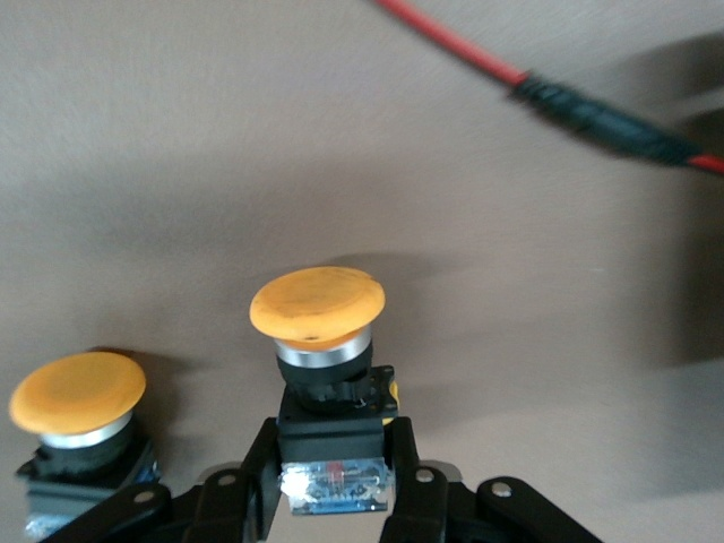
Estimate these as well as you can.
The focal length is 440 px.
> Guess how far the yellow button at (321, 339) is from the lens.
around 125 mm
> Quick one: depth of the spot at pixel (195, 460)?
around 187 mm
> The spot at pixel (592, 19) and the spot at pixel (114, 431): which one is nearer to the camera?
the spot at pixel (592, 19)
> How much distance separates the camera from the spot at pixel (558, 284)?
around 158 mm
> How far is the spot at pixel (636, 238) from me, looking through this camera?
around 152 mm
